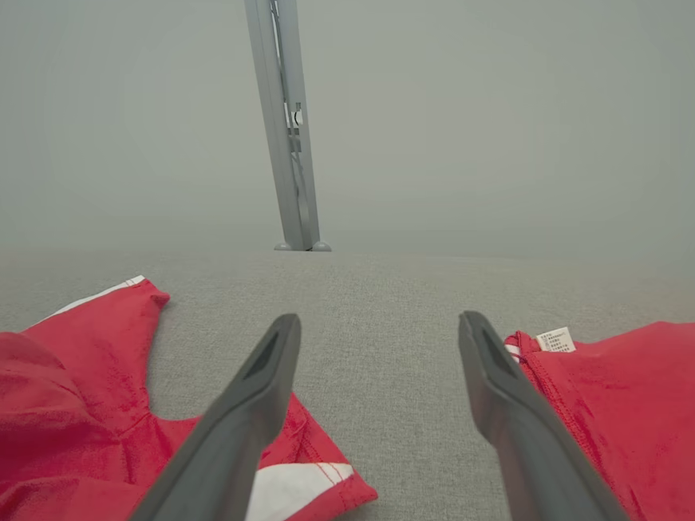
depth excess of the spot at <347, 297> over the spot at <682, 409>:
178 mm
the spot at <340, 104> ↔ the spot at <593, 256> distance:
539 mm
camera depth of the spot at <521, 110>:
629 mm
